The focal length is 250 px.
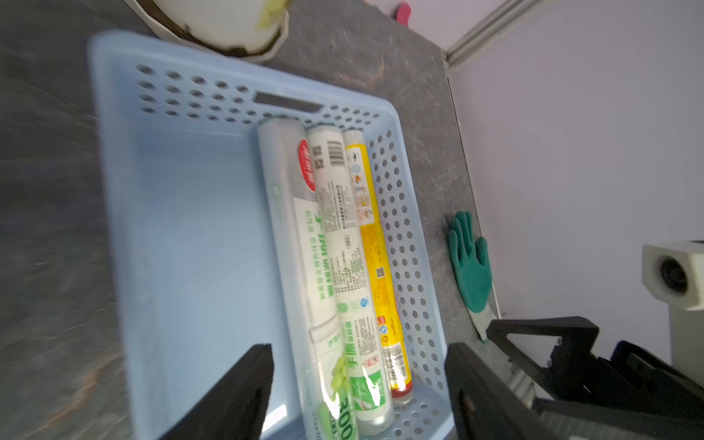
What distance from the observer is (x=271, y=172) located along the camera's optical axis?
0.23 meters

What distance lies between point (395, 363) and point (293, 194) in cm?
21.0

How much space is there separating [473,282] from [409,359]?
0.23 metres

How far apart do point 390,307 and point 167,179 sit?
253 mm

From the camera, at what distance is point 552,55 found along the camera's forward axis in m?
0.49

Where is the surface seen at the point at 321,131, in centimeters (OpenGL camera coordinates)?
(-3.5, 8.6, -26.8)

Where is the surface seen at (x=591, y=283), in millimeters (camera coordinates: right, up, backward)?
(462, -121, -477)

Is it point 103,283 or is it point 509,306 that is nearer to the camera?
point 103,283

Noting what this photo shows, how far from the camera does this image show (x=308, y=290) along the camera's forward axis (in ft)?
0.74

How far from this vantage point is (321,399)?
21.4cm

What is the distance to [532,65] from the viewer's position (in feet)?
1.68

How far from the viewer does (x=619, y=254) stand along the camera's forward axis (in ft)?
1.47

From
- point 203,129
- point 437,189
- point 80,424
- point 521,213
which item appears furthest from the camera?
point 521,213

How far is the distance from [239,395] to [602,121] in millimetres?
653

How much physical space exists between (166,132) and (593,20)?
0.70m

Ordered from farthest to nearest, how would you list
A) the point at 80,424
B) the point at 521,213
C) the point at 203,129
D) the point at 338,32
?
the point at 521,213 → the point at 338,32 → the point at 203,129 → the point at 80,424

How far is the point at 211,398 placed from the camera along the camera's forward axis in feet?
0.21

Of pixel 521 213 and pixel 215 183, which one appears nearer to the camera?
pixel 215 183

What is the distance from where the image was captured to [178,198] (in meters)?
0.21

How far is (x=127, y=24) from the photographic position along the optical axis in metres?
0.21

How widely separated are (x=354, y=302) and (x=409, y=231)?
0.10 metres

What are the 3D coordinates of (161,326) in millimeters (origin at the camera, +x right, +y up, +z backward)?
(-151, -81, -194)
